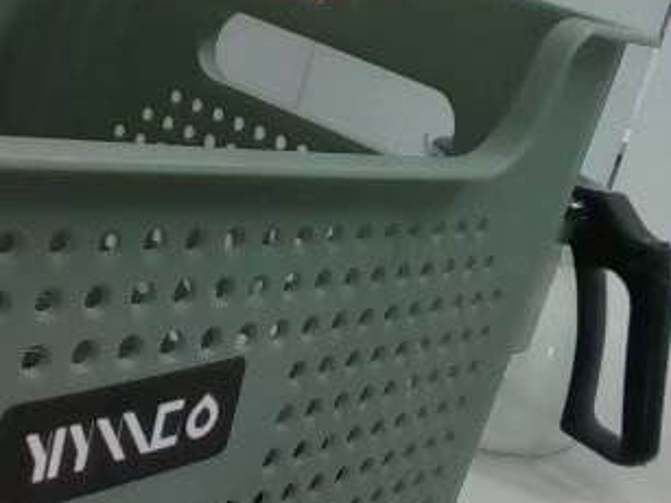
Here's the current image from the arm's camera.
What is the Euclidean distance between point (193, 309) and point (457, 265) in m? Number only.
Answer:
0.093
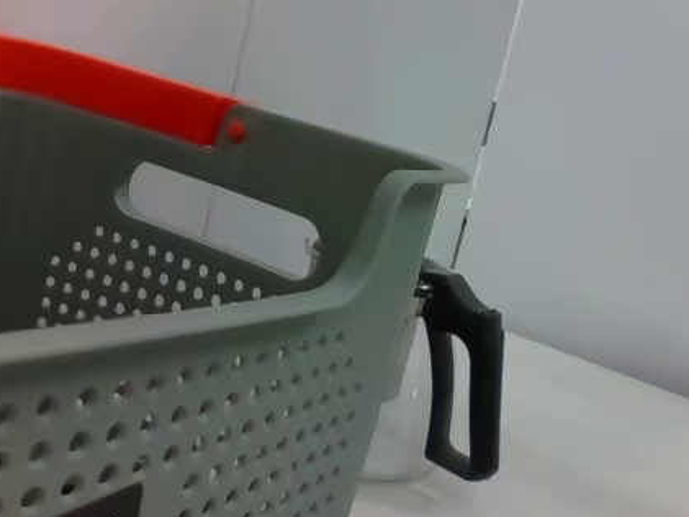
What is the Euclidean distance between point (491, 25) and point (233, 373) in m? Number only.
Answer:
0.683
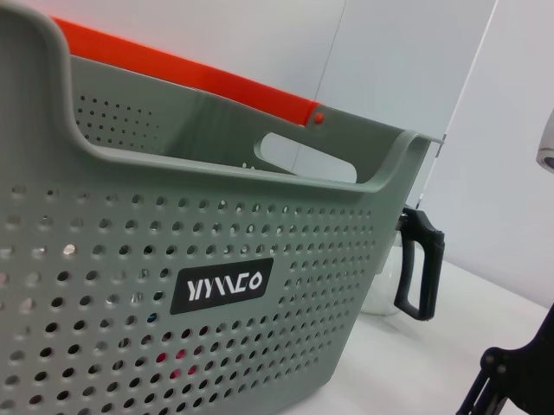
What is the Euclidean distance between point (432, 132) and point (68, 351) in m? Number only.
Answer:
0.795
